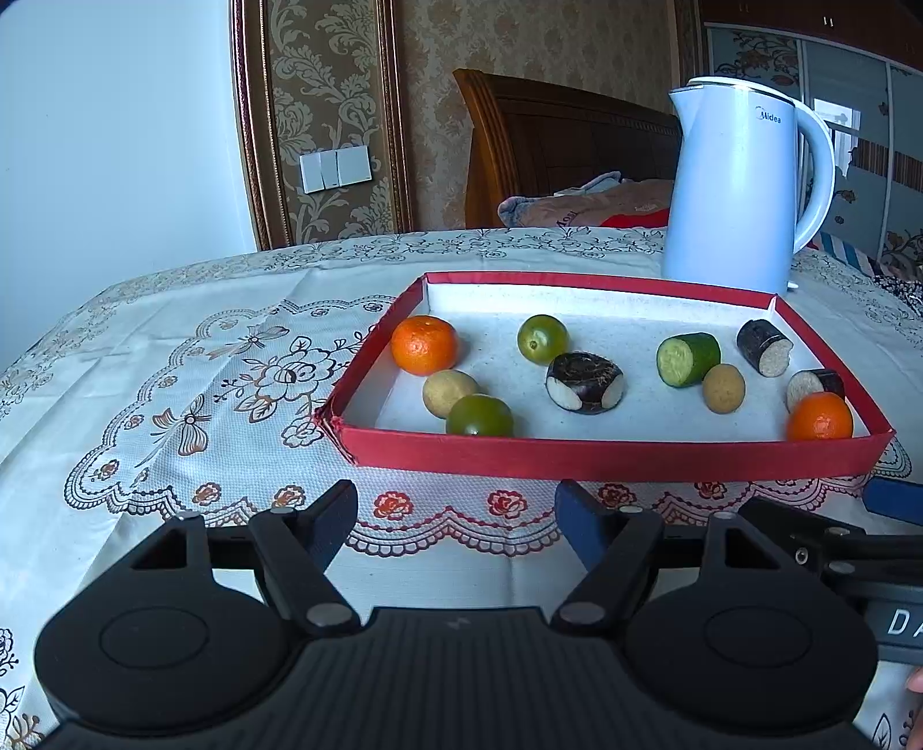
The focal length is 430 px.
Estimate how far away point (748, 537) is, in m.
0.073
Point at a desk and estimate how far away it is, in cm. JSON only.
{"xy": [173, 370], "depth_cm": 31.4}
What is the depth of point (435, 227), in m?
1.179
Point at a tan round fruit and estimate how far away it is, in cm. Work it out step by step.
Pixel: (449, 393)
Opposite edges: (426, 407), (465, 374)
Apparent span = √((465 - 426)² + (407 - 374)²) = 51 px
Actual span ≈ 2.8 cm
Distance = focal length · actual span / apparent span = 430 · 2.8 / 51 = 23.6 cm
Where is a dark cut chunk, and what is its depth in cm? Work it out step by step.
Pixel: (584, 382)
Opposite edges: (546, 375), (623, 390)
Apparent span = √((623 - 546)² + (390 - 375)²) = 78 px
Actual span ≈ 4.4 cm
Distance = focal length · actual span / apparent span = 430 · 4.4 / 78 = 24.3 cm
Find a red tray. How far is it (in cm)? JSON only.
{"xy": [612, 459], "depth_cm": 18.0}
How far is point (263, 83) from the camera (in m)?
0.657
